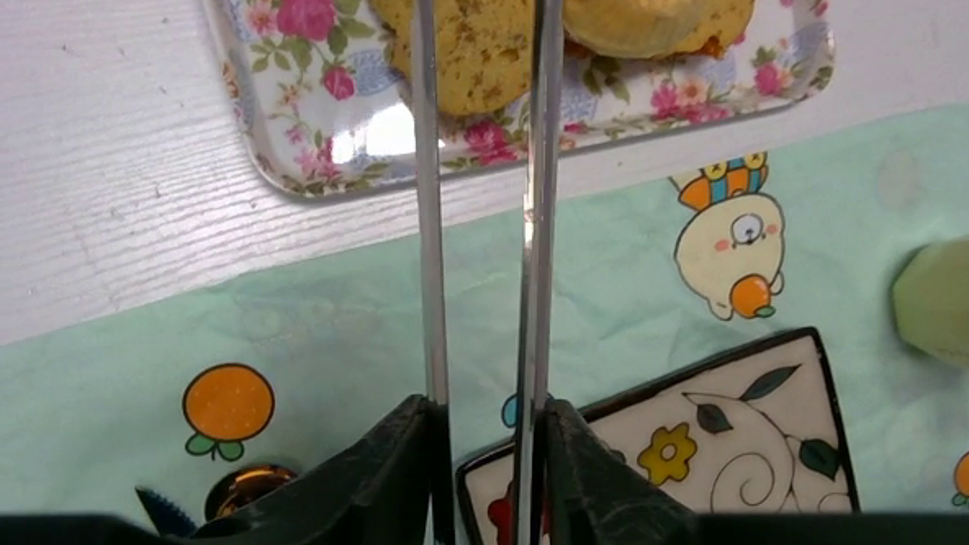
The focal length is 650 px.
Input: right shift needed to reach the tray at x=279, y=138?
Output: No.
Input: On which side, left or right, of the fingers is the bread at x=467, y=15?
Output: left
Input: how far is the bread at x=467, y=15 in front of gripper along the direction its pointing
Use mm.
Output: 175
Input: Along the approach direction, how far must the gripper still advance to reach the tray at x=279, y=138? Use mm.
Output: 148
